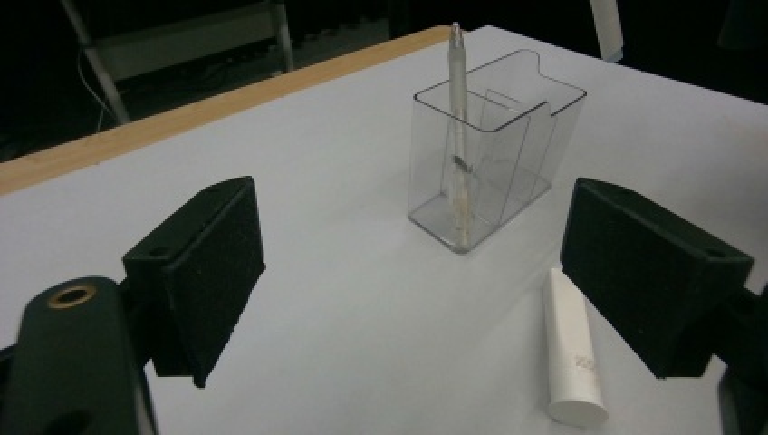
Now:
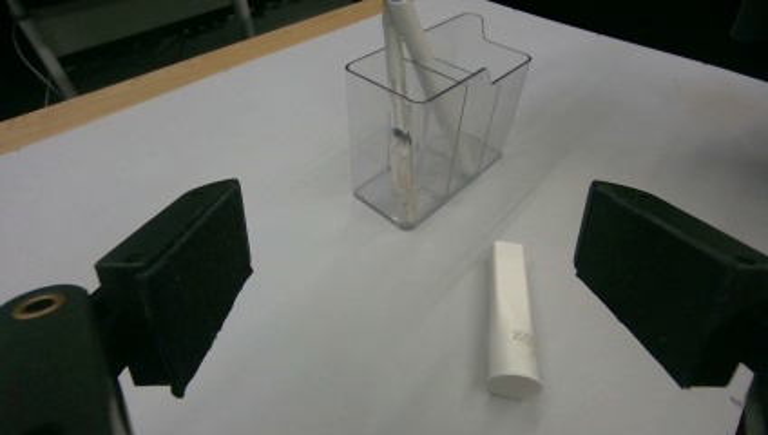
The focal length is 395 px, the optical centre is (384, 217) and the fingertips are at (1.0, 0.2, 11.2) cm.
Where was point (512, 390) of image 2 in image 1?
[577, 416]
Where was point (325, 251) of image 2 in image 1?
[379, 270]
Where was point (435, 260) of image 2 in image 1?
[490, 284]
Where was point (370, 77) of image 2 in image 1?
[437, 106]
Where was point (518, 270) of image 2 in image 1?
[577, 298]
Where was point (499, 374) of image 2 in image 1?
[563, 399]
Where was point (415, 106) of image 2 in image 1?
[482, 134]
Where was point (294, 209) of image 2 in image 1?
[347, 229]
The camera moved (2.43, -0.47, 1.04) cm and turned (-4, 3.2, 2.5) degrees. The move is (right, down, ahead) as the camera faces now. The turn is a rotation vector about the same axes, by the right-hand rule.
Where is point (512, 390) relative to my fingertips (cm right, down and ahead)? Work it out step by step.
In image 1: (577, 416)
Lens distortion: small
With the camera's turn undone = (577, 416) rotated by (4, -3.2, -2.5) degrees = (552, 371)
Shift in x = 552 - 512 = 40 px
Pixels from centre = 552 - 384 = 168 px
Depth = (focal length * move right - pixels from centre * move ahead) / shift = (395 * 2.43 - 168 * 1.04) / 40 = (959.85 - 174.72) / 40 = 785.13 / 40 = 19.6 cm
Right of the camera = (x - centre x) * depth / focal length = (512 - 384) * 19.6 / 395 = 6.4 cm
Down from the camera = (y - centre y) * depth / focal length = (390 - 217) * 19.6 / 395 = 8.6 cm
Offset = (right, down, depth) - fingertips = (6.4, 8.6, 19.6) - (1.0, 0.2, 11.2) = (5.4, 8.4, 8.4) cm
Between the fingers? no
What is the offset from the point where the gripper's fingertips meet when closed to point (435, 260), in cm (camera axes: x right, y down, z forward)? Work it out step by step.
In image 1: (490, 284)
Lens distortion: small
With the camera's turn undone = (490, 284) rotated by (4, -3.2, -2.5) degrees = (468, 251)
Shift in x = 468 - 435 = 33 px
Pixels from centre = 468 - 384 = 84 px
Depth = (focal length * move right - pixels from centre * move ahead) / shift = (395 * 2.43 - 84 * 1.04) / 33 = (959.85 - 87.36) / 33 = 872.49 / 33 = 26.4 cm
Right of the camera = (x - centre x) * depth / focal length = (435 - 384) * 26.4 / 395 = 3.4 cm
Down from the camera = (y - centre y) * depth / focal length = (260 - 217) * 26.4 / 395 = 2.9 cm
Offset = (right, down, depth) - fingertips = (3.4, 2.9, 26.4) - (1.0, 0.2, 11.2) = (2.4, 2.7, 15.2) cm
Between the fingers? no
